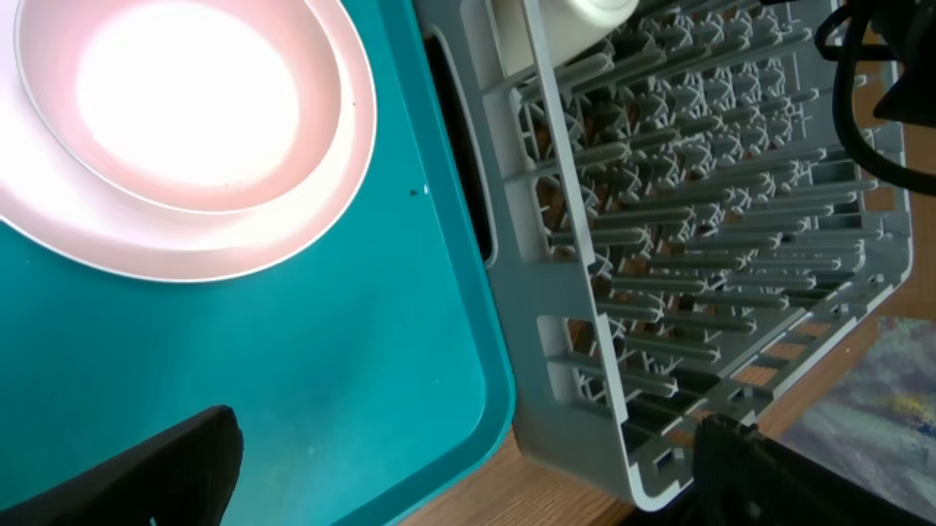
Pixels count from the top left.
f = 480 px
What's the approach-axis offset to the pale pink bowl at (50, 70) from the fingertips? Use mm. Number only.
154

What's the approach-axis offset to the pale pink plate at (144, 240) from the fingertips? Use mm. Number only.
140

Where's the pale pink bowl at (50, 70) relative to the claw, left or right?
left

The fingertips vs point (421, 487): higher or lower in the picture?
higher

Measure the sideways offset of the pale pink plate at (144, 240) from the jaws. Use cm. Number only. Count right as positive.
-15.8

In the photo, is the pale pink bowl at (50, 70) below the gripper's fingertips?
no

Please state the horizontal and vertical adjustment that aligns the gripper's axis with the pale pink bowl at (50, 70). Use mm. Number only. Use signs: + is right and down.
[-186, -57]

